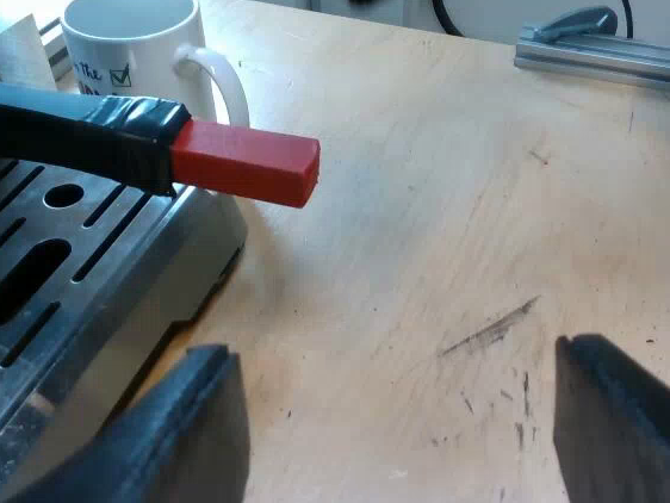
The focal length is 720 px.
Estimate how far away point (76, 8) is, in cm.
44.5
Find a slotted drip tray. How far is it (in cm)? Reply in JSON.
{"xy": [100, 264], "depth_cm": 32.8}
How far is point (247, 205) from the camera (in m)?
0.45
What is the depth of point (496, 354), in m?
0.37
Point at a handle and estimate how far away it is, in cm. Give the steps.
Location: (206, 59)
Opposite edges: (182, 45), (248, 112)
Size in the image = sqrt((248 - 182)^2 + (112 - 45)^2) = 94 px
Actual size ≈ 5.4 cm
Depth = focal length * actual size / size in the image = 720 * 5.4 / 94 = 41.4 cm
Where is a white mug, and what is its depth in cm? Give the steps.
Location: (135, 41)
Opposite edges: (62, 23), (227, 60)
Size in the image = sqrt((227 - 62)^2 + (60 - 23)^2) = 169 px
Actual size ≈ 9.5 cm
Depth = focal length * actual size / size in the image = 720 * 9.5 / 169 = 40.5 cm
